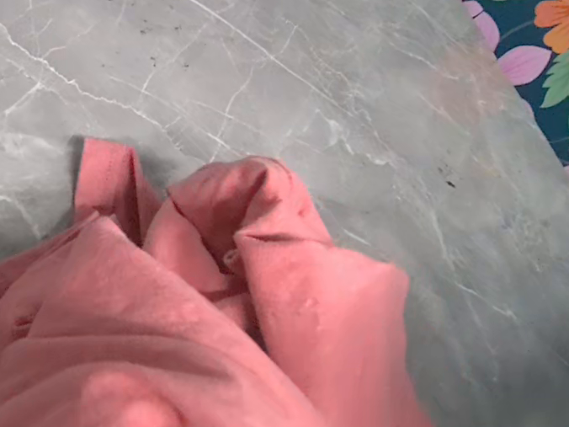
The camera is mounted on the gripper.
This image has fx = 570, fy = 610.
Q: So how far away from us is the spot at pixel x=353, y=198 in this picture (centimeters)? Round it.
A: 41 cm
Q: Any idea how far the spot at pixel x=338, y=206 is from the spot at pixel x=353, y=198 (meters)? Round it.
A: 0.02 m
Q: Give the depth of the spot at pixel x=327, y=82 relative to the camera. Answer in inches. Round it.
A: 18 in
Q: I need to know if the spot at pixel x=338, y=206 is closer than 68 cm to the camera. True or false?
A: true
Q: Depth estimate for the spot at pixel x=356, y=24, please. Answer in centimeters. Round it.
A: 51 cm
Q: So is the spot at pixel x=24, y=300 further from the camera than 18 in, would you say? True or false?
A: false
